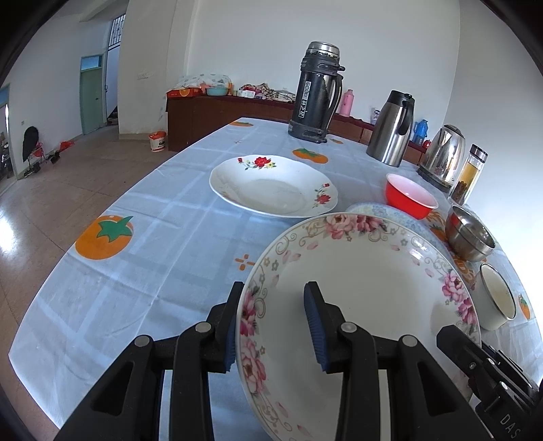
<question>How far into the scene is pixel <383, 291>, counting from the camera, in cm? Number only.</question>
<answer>14</answer>
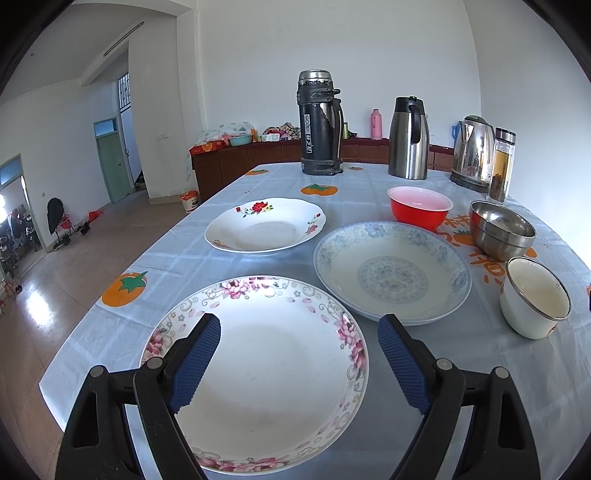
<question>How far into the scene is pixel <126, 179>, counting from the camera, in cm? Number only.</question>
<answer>454</answer>
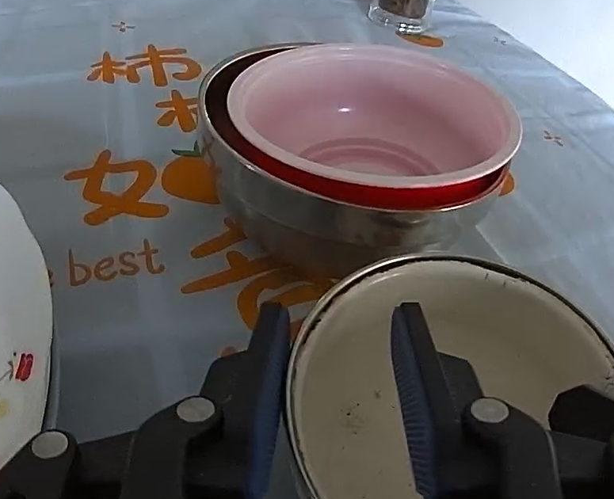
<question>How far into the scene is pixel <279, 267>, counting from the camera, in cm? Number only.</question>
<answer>20</answer>
